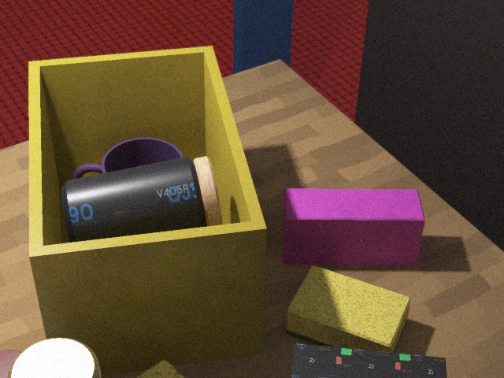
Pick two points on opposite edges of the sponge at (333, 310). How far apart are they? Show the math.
Physical span: about 11.0 cm
Opposite edges: (293, 297), (401, 333)
Span in the image = sqrt((401 - 293)^2 + (333 - 297)^2) = 114 px
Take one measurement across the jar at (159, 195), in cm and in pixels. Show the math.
Physical span: about 14.0 cm
Opposite edges: (63, 207), (216, 189)
Span in the image = sqrt((216 - 63)^2 + (207 - 189)^2) = 154 px
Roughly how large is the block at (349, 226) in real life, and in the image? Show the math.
Physical span: about 14.8 cm
Opposite edges: (282, 226), (423, 227)
Span in the image = sqrt((423 - 282)^2 + (227 - 226)^2) = 141 px
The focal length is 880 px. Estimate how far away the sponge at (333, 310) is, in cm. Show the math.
Depth = focal length * physical span / span in the image = 880 * 11.0 / 114 = 84.9 cm
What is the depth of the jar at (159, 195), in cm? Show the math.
Depth = focal length * physical span / span in the image = 880 * 14.0 / 154 = 80.0 cm
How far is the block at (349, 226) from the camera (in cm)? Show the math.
Depth = focal length * physical span / span in the image = 880 * 14.8 / 141 = 92.4 cm
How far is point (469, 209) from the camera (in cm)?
127.8
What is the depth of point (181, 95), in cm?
99.9
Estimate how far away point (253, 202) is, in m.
0.780
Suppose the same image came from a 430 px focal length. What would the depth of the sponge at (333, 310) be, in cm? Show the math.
Depth = focal length * physical span / span in the image = 430 * 11.0 / 114 = 41.5 cm
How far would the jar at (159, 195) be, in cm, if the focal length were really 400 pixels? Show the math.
Depth = focal length * physical span / span in the image = 400 * 14.0 / 154 = 36.4 cm
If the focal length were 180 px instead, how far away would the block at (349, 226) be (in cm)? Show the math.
Depth = focal length * physical span / span in the image = 180 * 14.8 / 141 = 18.9 cm
